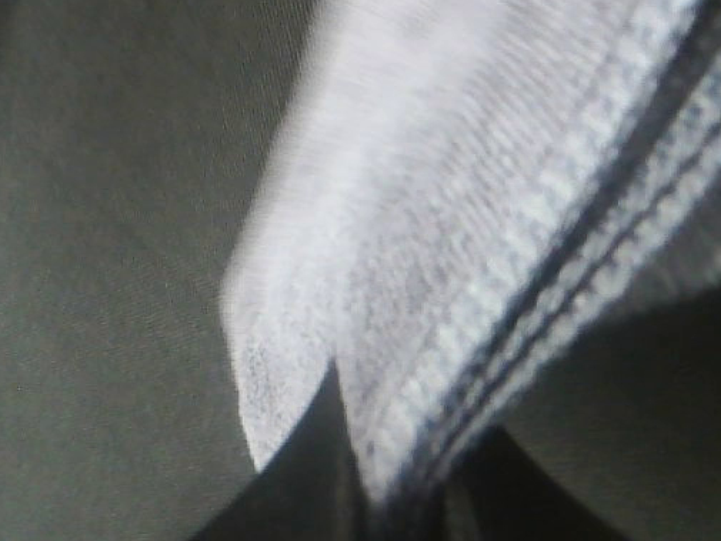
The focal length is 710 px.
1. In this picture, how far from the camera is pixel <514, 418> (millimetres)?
213mm
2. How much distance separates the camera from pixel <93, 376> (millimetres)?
323mm
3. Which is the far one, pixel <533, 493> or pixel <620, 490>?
pixel <620, 490>
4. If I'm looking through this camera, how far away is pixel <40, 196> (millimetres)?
331mm
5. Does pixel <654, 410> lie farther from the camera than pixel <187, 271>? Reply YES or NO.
NO
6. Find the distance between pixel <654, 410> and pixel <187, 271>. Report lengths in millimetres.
176mm
